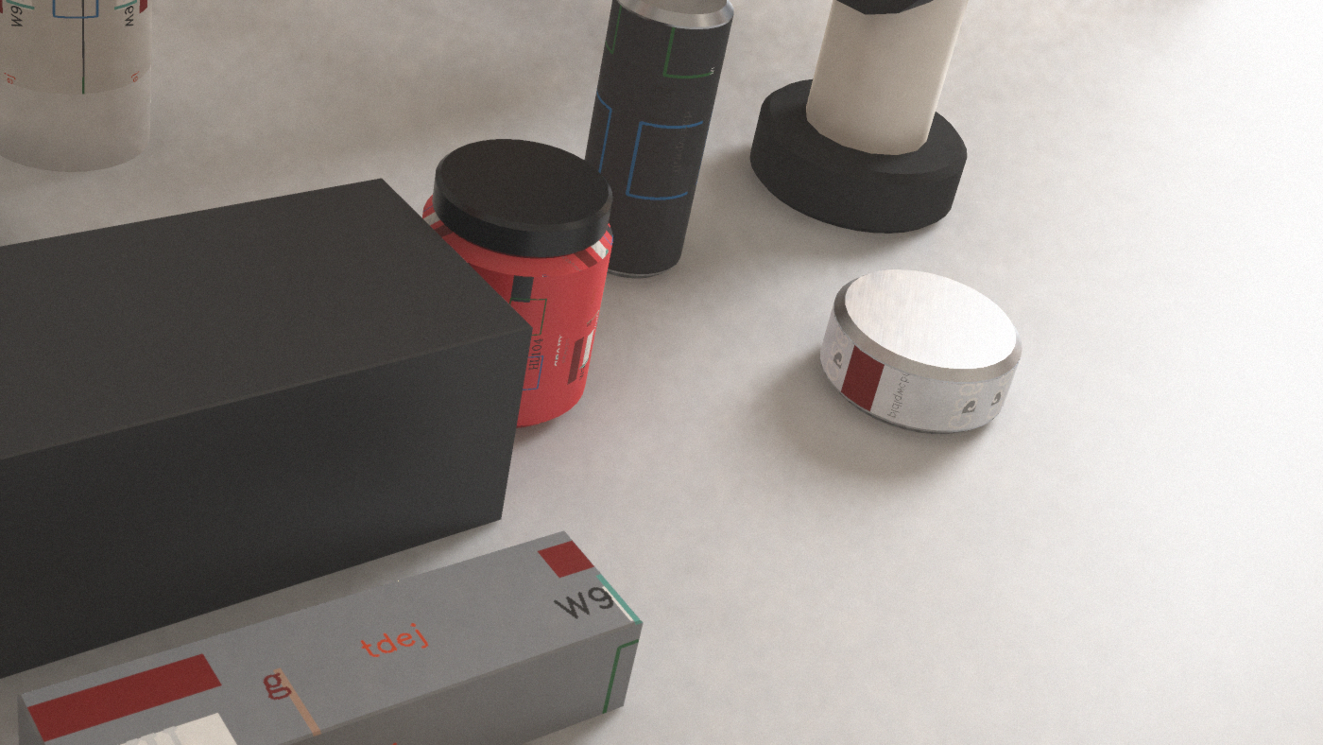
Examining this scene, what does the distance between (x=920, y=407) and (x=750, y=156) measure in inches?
9.14

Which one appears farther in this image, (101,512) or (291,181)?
(291,181)

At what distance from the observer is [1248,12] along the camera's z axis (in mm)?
1265

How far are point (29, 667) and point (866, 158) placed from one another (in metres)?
0.490

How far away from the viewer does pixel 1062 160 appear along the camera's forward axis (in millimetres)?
1007

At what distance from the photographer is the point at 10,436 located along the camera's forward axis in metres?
0.513

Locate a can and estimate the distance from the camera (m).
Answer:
(919, 351), 0.745 m

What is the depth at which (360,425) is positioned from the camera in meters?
0.586

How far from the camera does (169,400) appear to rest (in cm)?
54.0

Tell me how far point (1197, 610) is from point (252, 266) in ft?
1.268

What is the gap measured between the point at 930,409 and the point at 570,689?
244mm

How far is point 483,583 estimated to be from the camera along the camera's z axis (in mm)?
571

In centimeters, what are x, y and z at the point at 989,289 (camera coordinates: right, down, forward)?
(16.3, -4.1, 87.0)

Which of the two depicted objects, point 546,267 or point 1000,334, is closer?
point 546,267

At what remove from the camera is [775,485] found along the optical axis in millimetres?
709

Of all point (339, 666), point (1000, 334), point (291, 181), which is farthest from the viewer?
point (291, 181)

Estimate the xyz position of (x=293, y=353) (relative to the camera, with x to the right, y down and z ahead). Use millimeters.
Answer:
(-120, -6, 572)

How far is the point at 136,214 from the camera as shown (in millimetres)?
787
